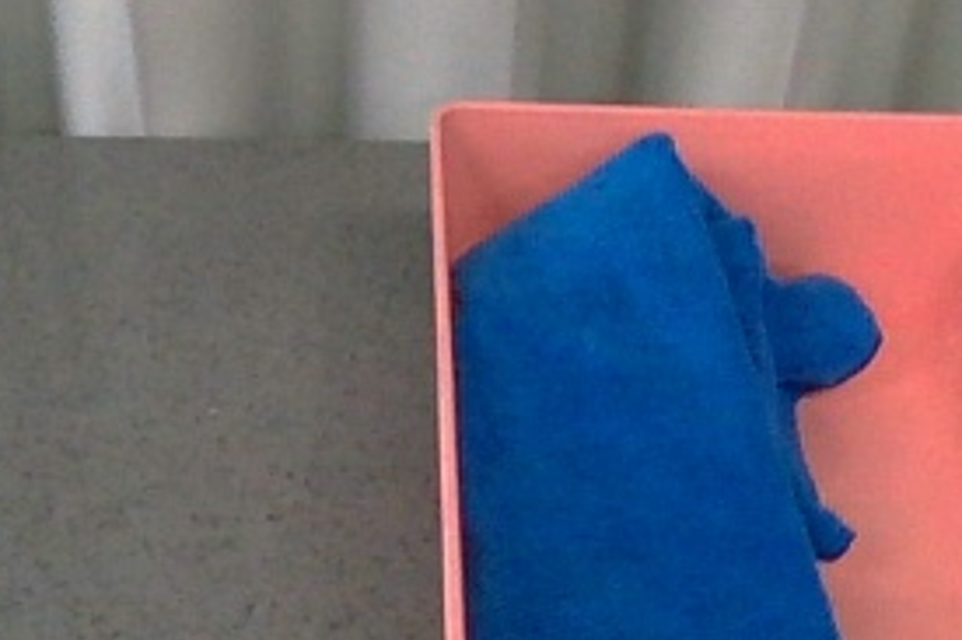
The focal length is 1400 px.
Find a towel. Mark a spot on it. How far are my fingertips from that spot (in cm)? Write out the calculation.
Where the fingertips would meet: pixel (453, 438), depth ≈ 10.0 cm
Towel: pixel (652, 477), depth ≈ 42.0 cm
Forward = object depth - fingertip depth = 42.0 - 10.0 = 32.0 cm
Right of the fingertips ≈ 8.5 cm
Down from the fingertips ≈ 8.4 cm
Total distance = sqrt(forward^2 + right^2 + down^2) = sqrt(32.0^2 + 8.5^2 + 8.4^2) = 34.2 cm
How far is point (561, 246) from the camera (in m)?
0.487
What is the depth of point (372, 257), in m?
0.652
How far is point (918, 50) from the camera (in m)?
0.740
